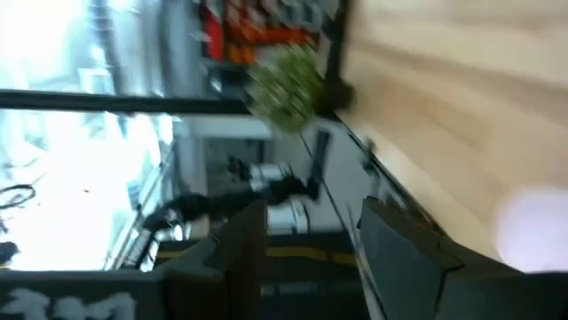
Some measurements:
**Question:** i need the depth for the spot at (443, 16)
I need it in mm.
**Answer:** Approximately 347 mm.

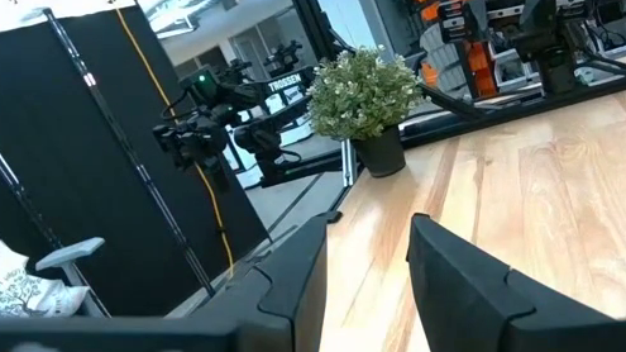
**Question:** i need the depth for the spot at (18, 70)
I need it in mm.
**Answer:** Approximately 1985 mm.

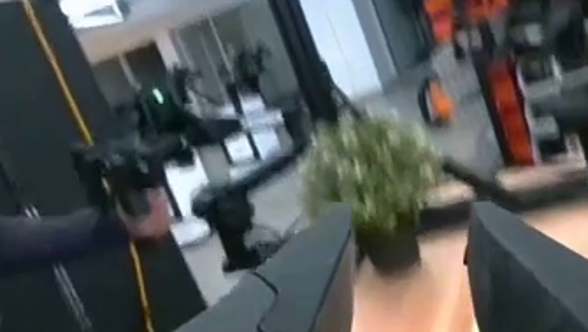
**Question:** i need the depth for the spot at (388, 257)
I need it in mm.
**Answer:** Approximately 750 mm.

